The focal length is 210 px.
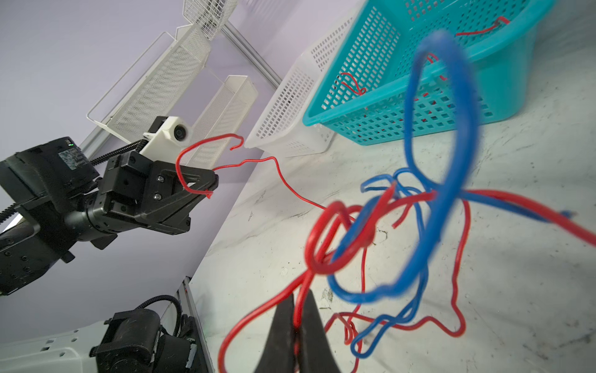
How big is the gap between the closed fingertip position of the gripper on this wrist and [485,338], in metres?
0.154

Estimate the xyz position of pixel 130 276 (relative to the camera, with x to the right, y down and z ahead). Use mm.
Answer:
(-466, 257, 595)

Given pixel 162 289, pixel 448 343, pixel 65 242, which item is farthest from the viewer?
pixel 162 289

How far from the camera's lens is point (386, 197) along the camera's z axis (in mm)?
68

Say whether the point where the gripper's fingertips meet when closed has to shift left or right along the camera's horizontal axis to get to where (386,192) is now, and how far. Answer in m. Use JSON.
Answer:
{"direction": "right", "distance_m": 0.032}

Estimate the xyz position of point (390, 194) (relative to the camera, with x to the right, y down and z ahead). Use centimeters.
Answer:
(3.2, 0.4, 6.9)

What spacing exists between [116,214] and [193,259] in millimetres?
530

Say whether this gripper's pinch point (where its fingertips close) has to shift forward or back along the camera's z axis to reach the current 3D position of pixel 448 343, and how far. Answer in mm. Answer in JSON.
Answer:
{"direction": "forward", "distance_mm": 64}

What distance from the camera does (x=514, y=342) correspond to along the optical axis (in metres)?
0.137

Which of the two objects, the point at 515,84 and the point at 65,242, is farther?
the point at 65,242

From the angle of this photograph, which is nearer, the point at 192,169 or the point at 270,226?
the point at 192,169

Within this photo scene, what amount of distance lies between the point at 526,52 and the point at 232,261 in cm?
53.0

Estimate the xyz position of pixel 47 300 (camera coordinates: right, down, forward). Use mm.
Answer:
(-601, 274, 508)

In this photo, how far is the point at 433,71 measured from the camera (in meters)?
0.163

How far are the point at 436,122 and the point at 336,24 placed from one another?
16.37 inches

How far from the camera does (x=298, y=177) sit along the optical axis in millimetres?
466

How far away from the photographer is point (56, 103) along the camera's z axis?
51.7 centimetres

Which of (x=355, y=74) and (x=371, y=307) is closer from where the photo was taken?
(x=371, y=307)

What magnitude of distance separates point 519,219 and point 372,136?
0.590ft

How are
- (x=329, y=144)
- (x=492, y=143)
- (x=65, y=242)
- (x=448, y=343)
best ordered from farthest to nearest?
(x=329, y=144)
(x=65, y=242)
(x=492, y=143)
(x=448, y=343)

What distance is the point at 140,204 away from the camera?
9.02 inches

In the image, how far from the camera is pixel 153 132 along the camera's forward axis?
282mm

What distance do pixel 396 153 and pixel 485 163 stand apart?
0.102 metres

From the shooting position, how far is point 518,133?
0.646ft

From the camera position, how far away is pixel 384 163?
300 mm

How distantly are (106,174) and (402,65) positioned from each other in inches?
18.76

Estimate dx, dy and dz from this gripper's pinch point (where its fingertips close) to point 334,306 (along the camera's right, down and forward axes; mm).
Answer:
(47, 85, 147)
